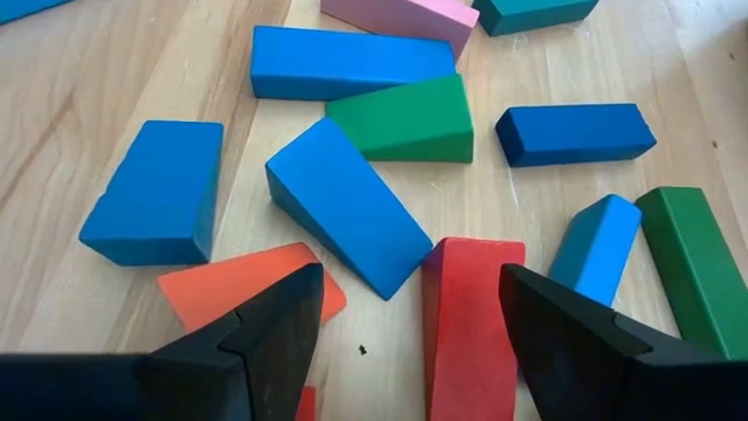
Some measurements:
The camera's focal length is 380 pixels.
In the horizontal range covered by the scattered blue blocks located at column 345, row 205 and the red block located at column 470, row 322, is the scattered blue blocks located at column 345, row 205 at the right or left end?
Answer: left
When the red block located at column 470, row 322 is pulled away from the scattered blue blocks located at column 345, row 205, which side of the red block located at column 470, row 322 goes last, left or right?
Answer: left
